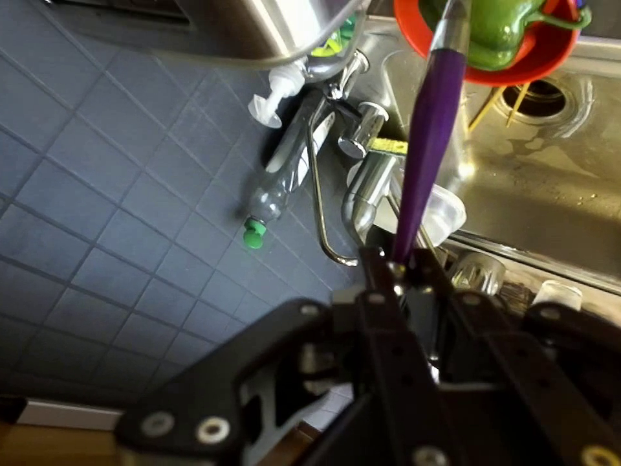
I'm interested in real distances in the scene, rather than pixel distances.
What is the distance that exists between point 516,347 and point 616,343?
2.8cm

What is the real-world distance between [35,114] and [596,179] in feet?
2.686

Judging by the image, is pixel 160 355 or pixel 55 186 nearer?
pixel 55 186

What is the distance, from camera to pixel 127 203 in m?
0.524

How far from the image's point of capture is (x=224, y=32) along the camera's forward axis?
0.826ft

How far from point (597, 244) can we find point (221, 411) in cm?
90.4

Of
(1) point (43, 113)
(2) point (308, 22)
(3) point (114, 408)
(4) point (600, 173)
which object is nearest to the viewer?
(2) point (308, 22)

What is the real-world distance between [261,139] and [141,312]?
285 mm

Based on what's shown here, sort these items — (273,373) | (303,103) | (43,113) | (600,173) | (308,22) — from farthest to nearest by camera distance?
(600,173)
(303,103)
(43,113)
(308,22)
(273,373)

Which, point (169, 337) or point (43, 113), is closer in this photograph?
point (43, 113)

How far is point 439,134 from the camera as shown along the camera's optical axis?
141 mm

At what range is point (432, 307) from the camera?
0.151 meters

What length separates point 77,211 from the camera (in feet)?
1.575

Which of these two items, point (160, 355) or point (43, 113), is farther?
point (160, 355)

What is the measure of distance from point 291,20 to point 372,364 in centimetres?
20.1

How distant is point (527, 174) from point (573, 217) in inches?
4.40

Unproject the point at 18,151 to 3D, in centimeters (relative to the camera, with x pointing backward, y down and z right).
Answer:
(-42.0, -7.2, -25.8)

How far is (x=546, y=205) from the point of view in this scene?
0.894 meters

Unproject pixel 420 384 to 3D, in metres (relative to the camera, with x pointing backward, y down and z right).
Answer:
(-0.089, 0.029, 0.021)

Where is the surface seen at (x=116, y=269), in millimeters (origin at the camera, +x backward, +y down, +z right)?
(-537, 41, -219)

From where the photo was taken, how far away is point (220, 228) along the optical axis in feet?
2.174

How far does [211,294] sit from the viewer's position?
68.8 cm

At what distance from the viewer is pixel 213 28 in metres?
0.253
